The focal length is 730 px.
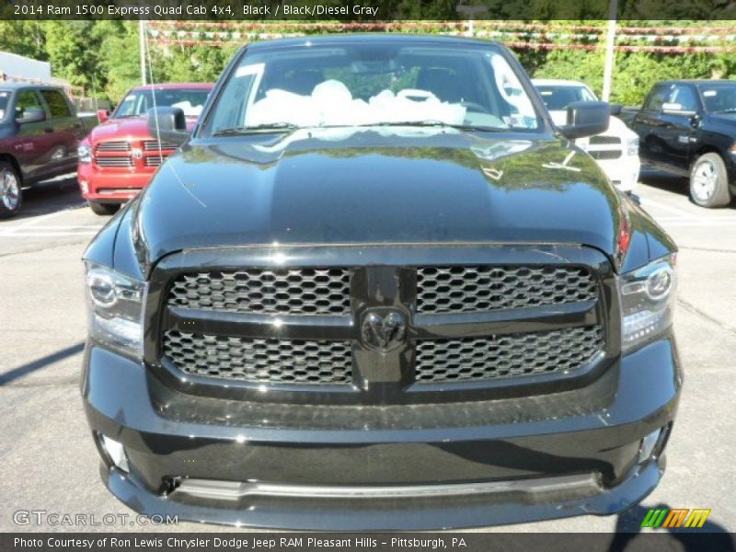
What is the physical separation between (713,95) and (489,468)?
10.2m

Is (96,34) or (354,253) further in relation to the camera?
(96,34)

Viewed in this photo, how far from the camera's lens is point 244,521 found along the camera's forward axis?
2.04 m

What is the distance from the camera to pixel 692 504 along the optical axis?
2840 mm

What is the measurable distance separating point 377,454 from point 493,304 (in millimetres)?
522

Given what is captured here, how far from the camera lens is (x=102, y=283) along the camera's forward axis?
2.25 meters

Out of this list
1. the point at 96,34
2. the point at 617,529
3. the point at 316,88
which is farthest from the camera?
the point at 96,34

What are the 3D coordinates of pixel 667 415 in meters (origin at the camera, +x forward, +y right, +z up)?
(2.18, 0.89, -0.42)

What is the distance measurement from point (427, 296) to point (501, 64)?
2.27 meters

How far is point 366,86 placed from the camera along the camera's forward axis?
3.70 meters

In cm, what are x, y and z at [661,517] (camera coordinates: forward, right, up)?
(277, 111, -91)

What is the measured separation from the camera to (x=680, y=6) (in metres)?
30.7

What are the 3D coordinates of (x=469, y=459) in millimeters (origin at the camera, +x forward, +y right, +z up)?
(2010, 279, -504)

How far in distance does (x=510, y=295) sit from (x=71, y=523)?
188cm

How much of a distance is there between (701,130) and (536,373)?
930 cm

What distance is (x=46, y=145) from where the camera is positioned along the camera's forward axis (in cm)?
1077

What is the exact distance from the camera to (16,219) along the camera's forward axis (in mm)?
9844

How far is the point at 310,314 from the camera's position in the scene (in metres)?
2.03

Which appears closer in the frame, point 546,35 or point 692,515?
point 692,515

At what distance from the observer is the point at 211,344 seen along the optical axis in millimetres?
2092

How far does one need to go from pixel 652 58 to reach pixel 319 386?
30.7 meters

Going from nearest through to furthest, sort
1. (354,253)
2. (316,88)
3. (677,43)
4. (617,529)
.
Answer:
(354,253) → (617,529) → (316,88) → (677,43)

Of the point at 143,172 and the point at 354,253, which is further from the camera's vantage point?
the point at 143,172
